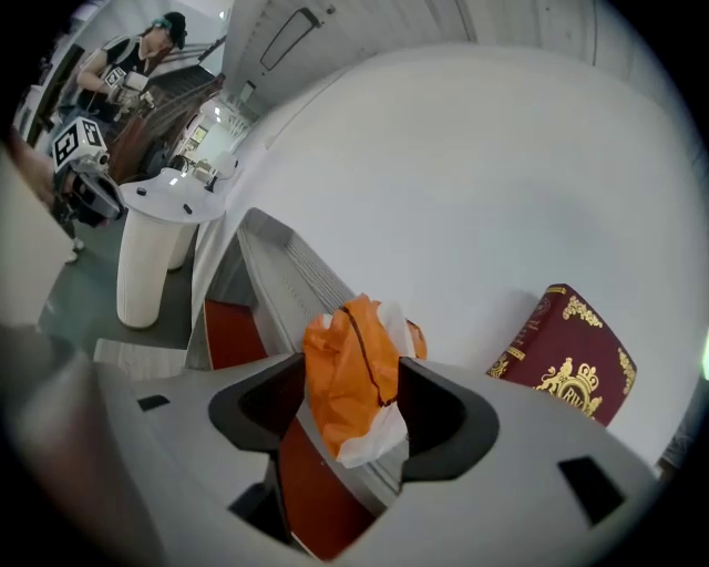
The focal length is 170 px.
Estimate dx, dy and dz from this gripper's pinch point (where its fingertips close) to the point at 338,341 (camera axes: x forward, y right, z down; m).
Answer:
(0.028, -0.004, 0.000)

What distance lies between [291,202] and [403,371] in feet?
1.693

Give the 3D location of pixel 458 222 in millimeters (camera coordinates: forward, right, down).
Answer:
(213, 156, -83)

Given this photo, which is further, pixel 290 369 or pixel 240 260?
pixel 240 260

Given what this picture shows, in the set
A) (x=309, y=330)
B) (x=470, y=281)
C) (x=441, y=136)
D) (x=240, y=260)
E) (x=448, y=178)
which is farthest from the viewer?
(x=240, y=260)

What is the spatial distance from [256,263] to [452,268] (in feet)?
0.945

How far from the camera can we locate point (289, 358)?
8.1 cm

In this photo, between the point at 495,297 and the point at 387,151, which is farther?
the point at 387,151

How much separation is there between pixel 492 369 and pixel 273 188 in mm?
787

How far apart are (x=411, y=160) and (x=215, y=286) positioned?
52.9cm

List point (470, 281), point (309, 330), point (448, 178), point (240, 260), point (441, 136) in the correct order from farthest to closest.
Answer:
point (240, 260)
point (441, 136)
point (448, 178)
point (470, 281)
point (309, 330)

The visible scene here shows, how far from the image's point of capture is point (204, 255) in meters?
1.021

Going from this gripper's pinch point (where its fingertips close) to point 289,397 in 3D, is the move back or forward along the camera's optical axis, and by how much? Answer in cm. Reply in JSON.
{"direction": "back", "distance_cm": 3.4}

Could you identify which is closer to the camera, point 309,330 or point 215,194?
point 309,330

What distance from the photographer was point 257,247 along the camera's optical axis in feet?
0.961

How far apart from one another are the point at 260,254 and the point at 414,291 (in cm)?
26.7

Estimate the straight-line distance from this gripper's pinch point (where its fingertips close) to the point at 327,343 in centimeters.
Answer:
4.1

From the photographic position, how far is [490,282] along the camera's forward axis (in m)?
0.175

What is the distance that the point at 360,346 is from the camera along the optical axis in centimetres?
12.0

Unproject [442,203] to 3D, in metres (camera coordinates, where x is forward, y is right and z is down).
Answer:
(0.231, 0.144, -0.119)

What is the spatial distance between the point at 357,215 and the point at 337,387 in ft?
0.951

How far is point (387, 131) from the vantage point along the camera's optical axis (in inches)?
13.45

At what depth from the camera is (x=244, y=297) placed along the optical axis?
0.421 m

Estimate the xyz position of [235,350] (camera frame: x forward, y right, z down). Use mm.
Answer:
(305, -253, 157)

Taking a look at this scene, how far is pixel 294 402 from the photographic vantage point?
0.077m

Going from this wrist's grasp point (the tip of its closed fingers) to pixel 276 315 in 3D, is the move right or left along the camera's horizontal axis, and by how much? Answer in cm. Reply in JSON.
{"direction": "left", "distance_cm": 7.7}

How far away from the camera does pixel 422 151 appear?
27.3 cm
